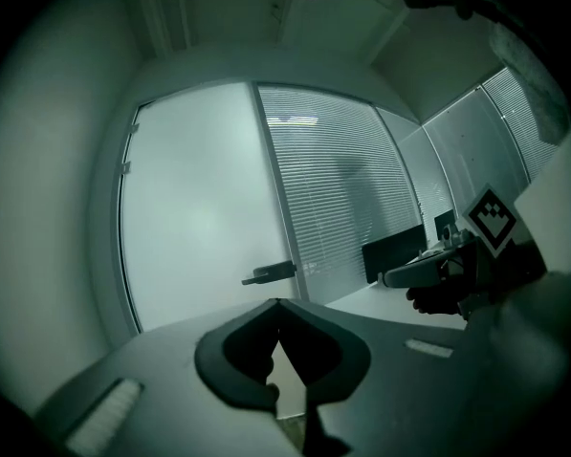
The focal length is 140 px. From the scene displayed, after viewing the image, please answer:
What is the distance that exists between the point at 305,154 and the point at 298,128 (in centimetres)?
21.1

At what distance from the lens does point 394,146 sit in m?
1.082

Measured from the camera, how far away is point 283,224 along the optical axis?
711 millimetres

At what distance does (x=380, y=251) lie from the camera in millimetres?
795

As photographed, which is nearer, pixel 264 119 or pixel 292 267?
pixel 292 267

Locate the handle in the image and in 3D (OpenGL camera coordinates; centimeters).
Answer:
(272, 272), at (-5.5, -18.2, -58.4)

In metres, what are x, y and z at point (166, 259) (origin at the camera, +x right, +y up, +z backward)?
(-0.565, -0.150, -0.558)

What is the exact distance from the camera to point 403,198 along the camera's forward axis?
100.8 cm

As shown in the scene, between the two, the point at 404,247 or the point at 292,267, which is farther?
the point at 404,247

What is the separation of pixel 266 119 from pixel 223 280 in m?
0.983

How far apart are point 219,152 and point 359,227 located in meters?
0.925

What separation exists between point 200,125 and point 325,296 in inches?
48.60

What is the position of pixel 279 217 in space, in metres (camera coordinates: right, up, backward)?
(-0.028, 0.055, -0.717)

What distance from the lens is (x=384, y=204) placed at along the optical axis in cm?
93.6

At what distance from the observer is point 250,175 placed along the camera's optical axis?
2.353 feet

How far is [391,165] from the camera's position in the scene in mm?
1030

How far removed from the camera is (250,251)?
2.182ft
